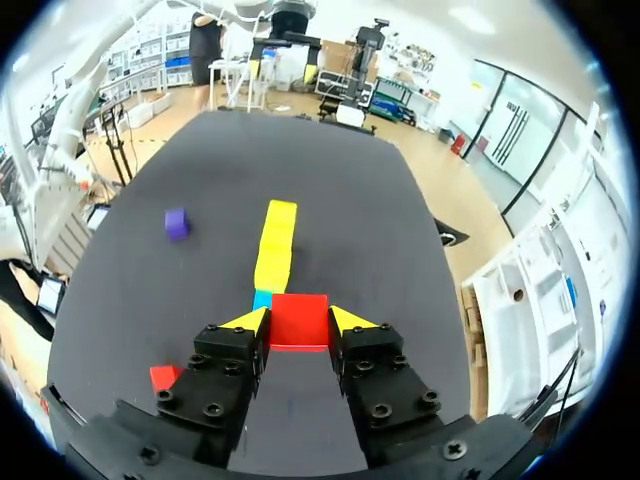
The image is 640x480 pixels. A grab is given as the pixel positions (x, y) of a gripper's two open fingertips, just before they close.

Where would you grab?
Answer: [[163, 230], [195, 224]]

